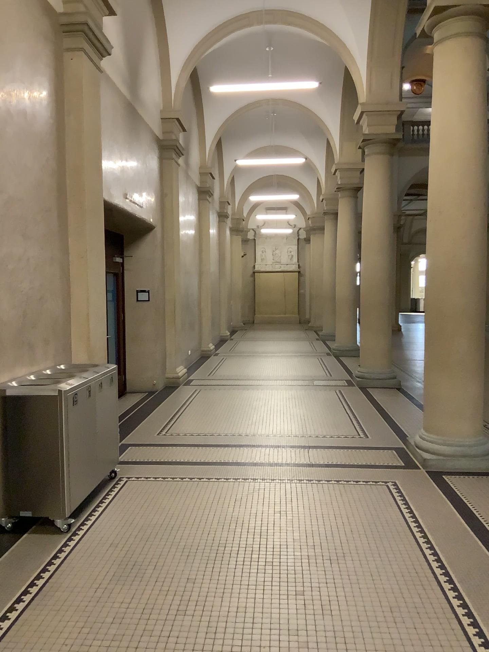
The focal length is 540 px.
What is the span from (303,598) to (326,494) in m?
1.47

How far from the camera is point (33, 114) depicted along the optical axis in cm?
427

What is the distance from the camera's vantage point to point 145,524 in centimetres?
378

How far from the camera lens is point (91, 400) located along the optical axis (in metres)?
4.11

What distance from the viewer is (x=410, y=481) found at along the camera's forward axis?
14.9 feet

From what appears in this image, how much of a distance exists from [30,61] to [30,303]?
6.19 feet

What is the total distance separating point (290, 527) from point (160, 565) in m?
0.96

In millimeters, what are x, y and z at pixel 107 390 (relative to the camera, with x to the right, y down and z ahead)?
(-1088, 565, 4320)

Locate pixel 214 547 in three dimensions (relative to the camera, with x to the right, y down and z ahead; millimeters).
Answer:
(-188, 1453, 3443)

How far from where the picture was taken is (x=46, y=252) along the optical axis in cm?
464

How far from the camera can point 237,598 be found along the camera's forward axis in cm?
288

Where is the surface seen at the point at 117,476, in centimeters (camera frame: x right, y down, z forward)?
(-110, 137, 470)

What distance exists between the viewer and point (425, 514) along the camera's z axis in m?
3.91

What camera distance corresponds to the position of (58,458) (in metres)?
3.66

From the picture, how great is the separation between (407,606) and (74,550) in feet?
6.63

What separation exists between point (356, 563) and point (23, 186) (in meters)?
3.58

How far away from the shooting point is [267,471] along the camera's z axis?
4.83 m
